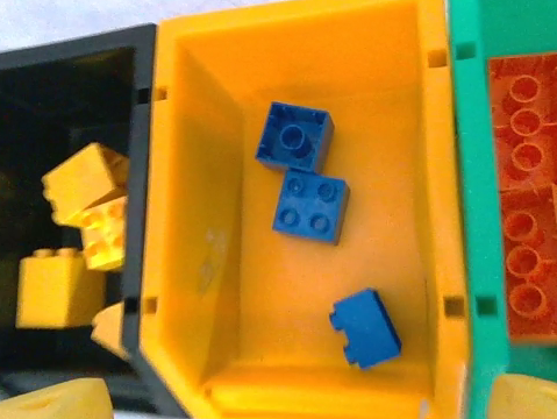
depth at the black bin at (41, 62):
223 mm
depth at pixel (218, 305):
222 mm
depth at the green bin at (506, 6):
174 mm
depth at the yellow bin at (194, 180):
207 mm
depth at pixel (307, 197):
228 mm
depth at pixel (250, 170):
261 mm
